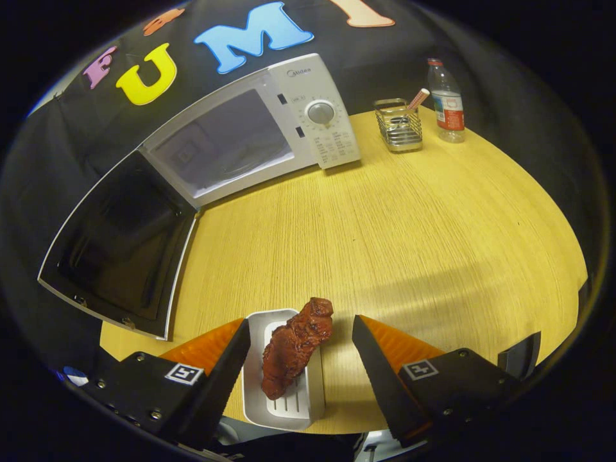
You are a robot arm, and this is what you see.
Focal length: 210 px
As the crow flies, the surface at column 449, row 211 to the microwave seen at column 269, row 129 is 0.315 meters.
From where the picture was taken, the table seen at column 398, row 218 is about 0.263 meters away.
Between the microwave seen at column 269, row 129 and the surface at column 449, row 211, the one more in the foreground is the surface at column 449, row 211.
